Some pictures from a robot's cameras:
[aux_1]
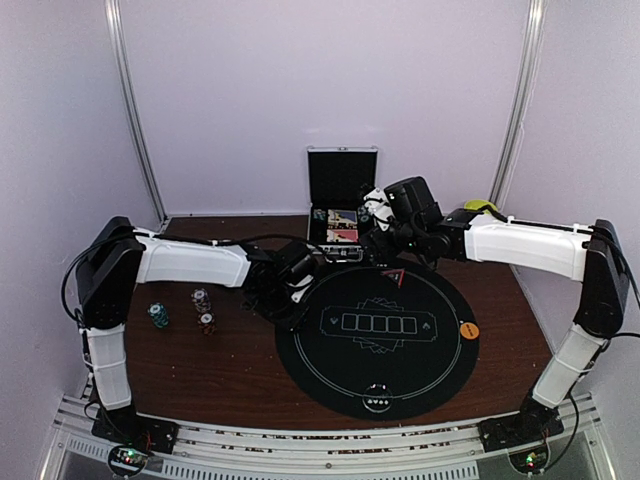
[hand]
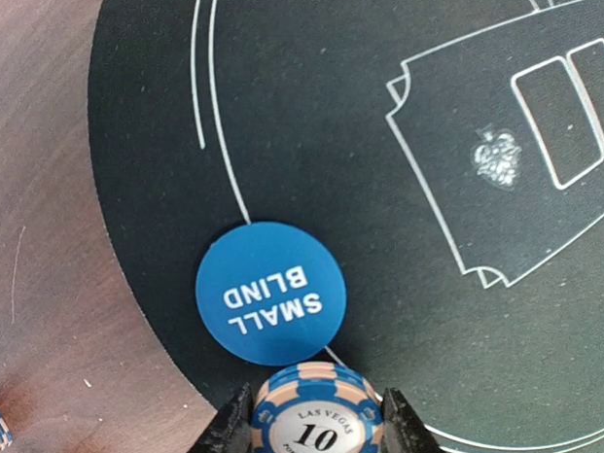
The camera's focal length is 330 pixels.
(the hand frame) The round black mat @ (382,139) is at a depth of 9.8cm.
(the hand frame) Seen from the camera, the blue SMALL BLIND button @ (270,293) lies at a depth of 10.1cm.
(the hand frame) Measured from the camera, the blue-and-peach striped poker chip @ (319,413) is 8.4cm away.
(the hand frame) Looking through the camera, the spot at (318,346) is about 10.2cm away.
